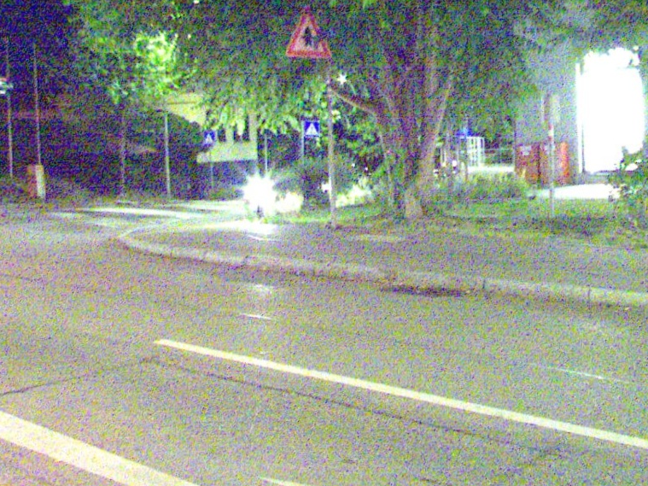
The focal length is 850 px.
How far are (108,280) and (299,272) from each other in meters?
2.13

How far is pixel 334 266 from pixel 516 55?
3.59 m

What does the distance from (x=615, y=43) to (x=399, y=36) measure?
3.23 meters

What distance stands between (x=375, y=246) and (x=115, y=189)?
29.5 m

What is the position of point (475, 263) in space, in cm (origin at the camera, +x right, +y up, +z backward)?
(164, -21, -922)

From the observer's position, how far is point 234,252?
35.6 ft

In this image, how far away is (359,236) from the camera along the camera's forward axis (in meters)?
11.8

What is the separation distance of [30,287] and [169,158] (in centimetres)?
3044

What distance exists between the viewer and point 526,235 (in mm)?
11113

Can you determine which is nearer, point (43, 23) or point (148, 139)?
point (43, 23)

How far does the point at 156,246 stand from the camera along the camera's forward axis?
12.0 metres

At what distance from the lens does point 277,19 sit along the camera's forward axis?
47.0 feet

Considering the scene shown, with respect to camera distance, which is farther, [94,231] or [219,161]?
[219,161]

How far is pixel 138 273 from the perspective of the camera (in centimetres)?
1022

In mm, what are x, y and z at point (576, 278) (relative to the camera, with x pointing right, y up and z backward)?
(2426, -321, -8186)

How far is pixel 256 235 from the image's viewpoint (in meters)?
12.5

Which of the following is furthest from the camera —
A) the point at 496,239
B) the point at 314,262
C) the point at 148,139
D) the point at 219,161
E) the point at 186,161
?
the point at 219,161

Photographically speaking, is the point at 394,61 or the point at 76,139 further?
the point at 76,139

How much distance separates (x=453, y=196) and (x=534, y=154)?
8354 mm

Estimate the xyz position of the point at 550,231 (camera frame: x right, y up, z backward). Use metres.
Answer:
(3.11, 0.15, -11.65)

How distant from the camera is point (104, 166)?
38.3 metres

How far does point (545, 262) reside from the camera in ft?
29.5

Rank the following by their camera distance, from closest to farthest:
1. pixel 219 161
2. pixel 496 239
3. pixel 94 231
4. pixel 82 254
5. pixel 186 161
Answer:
pixel 496 239 < pixel 82 254 < pixel 94 231 < pixel 186 161 < pixel 219 161
